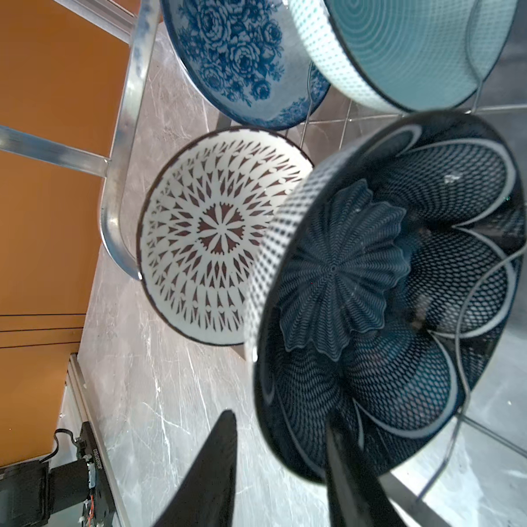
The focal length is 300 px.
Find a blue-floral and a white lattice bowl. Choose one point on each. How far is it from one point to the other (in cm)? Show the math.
Blue-floral: at (237, 59), depth ~ 20.9 cm
White lattice bowl: at (215, 232), depth ~ 19.6 cm
Gap in the image plane ~ 11.6 cm
Depth gap = 20.9 - 19.6 = 1.3 cm
Straight-line distance = sqrt(gap in the image plane**2 + depth gap**2) = sqrt(11.6**2 + 1.3**2) = 11.7 cm
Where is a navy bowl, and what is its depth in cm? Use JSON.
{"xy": [384, 292], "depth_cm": 13.9}
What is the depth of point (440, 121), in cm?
8.0
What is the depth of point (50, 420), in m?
0.766
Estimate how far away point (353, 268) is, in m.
0.135
